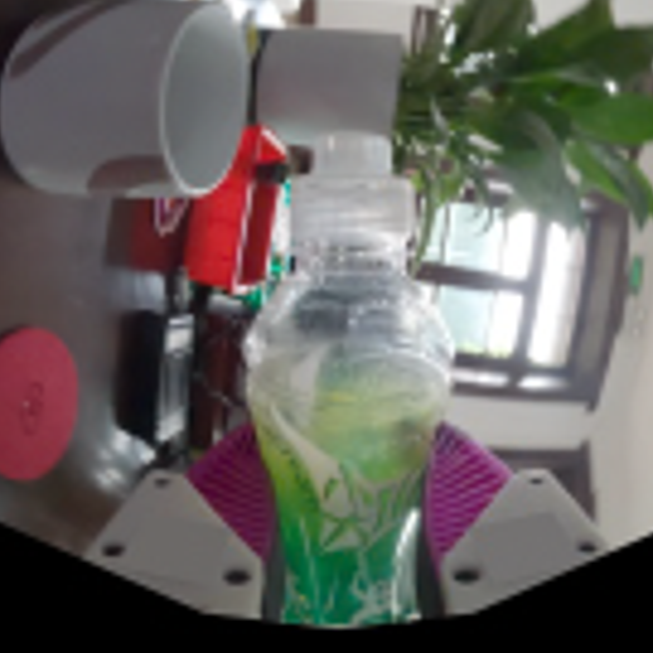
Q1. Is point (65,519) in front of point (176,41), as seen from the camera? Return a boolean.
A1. false

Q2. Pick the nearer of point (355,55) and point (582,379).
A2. point (355,55)

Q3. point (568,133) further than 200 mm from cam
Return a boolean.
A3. true

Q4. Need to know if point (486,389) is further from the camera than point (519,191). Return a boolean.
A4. true

